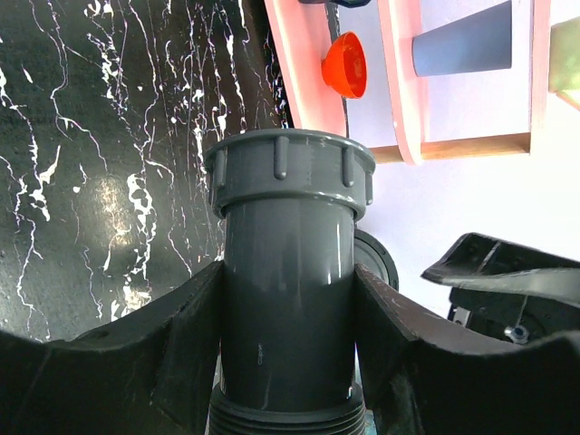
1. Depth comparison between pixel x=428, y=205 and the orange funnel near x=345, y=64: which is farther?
pixel x=428, y=205
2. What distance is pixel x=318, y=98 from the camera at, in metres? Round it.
0.63
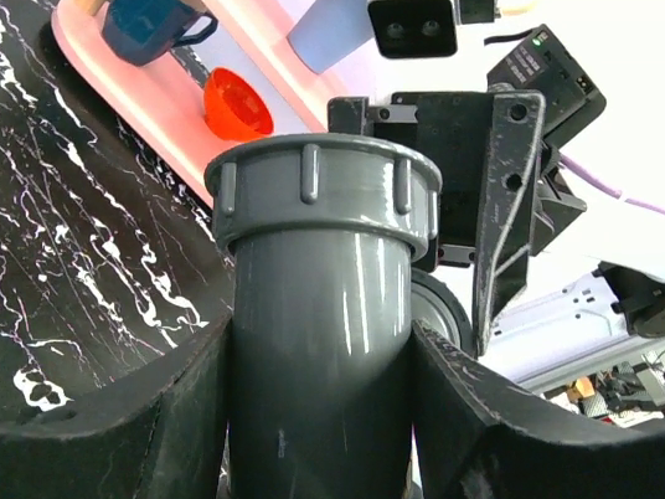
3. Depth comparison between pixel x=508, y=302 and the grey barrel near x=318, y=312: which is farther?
pixel x=508, y=302
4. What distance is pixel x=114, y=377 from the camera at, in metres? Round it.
0.40
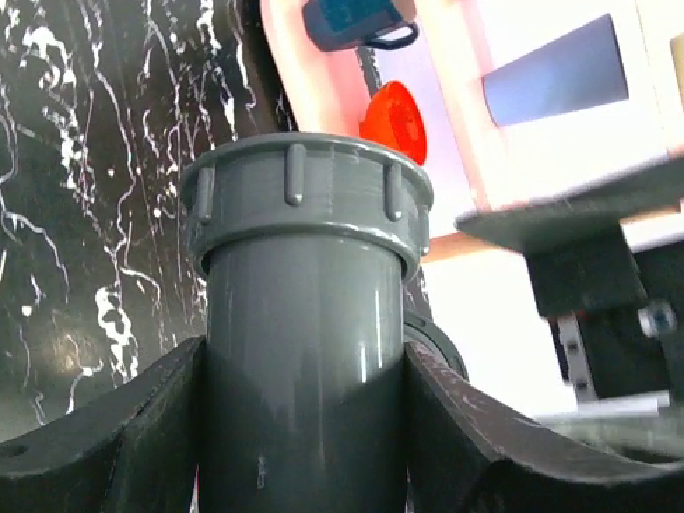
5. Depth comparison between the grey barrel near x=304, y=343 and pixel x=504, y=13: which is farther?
pixel x=504, y=13
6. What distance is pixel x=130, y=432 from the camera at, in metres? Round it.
0.08
